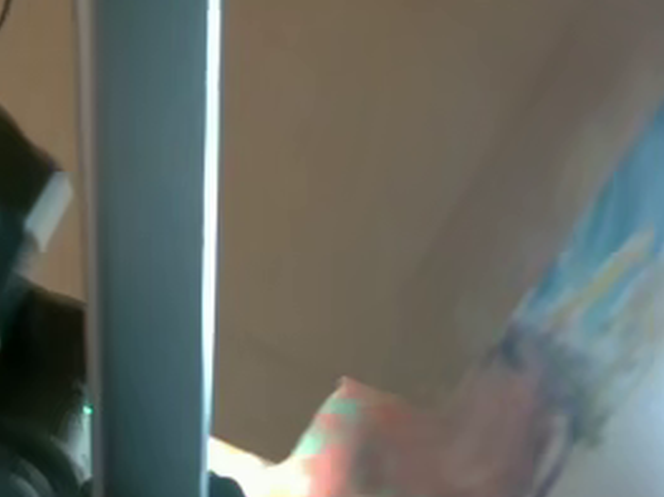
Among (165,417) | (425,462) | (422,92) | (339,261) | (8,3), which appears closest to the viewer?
(165,417)

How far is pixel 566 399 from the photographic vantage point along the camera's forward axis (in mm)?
2859

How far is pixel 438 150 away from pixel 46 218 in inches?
30.43

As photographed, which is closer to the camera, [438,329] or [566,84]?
[566,84]

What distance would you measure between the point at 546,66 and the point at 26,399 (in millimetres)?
806

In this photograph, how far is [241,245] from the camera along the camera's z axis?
3.277ft

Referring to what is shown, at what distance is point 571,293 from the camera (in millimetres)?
2736

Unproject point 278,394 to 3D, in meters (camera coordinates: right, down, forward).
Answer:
(-0.072, 0.190, 1.077)

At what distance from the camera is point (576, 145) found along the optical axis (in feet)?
3.271

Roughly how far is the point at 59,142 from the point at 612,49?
0.626m

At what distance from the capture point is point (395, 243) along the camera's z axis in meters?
1.021

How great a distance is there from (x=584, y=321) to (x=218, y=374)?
1947 millimetres

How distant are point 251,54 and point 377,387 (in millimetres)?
456

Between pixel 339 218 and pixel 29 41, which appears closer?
pixel 29 41

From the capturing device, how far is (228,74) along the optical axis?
922mm

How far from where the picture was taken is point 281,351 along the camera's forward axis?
3.464 ft

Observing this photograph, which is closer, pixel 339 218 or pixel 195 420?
pixel 195 420

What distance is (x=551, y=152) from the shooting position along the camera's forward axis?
999 millimetres

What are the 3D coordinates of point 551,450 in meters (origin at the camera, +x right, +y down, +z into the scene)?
(0.706, 0.667, 2.915)

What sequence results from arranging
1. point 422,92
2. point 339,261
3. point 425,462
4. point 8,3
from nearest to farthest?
1. point 8,3
2. point 422,92
3. point 339,261
4. point 425,462

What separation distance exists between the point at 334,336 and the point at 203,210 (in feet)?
3.304

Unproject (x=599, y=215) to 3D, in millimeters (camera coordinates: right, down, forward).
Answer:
(783, -101, 2651)

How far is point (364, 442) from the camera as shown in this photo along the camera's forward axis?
111.99 inches
